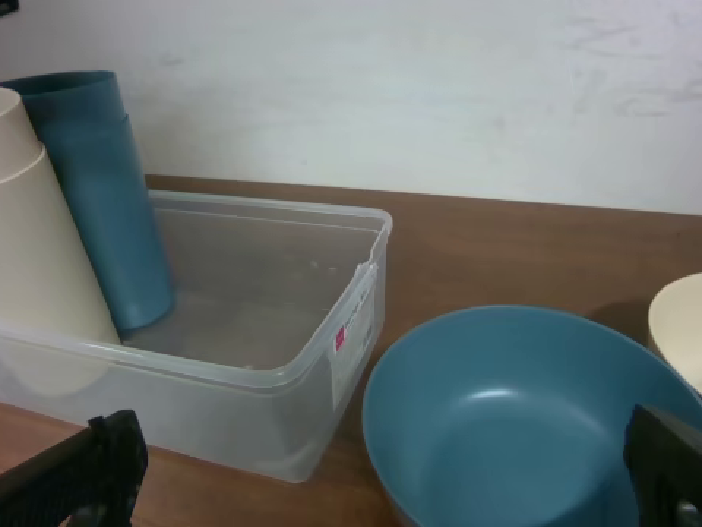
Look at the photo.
Q: Report the depth value at pixel [285, 353]. Tell me briefly.
A: Maybe 0.378 meters.
Q: distance between pixel [399, 166] and pixel [303, 460]? Tell me briefly.
A: ~0.442 meters
Q: Say the depth of pixel [79, 385]. Tell me briefly.
A: Roughly 0.291 meters from the viewpoint.
Q: For pixel [290, 133] and pixel [309, 499], how much farther from the camera is the first? Answer in a sentence.
A: That's about 0.392 meters.
